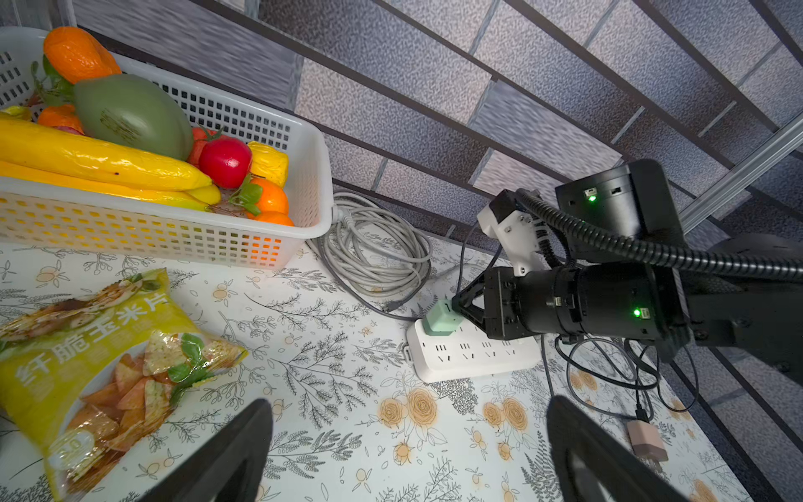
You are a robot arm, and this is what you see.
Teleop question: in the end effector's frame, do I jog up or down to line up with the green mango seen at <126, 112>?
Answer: up
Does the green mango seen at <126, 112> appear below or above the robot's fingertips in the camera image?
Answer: above
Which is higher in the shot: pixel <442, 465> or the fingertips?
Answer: the fingertips
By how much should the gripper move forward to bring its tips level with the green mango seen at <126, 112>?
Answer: roughly 25.5 cm
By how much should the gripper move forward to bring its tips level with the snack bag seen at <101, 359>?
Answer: roughly 8.9 cm
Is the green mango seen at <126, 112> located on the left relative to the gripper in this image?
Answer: yes
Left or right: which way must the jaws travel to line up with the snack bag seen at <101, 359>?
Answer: left
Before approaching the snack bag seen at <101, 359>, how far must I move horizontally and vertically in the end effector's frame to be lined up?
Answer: 22.5 cm left, then 7.4 cm down
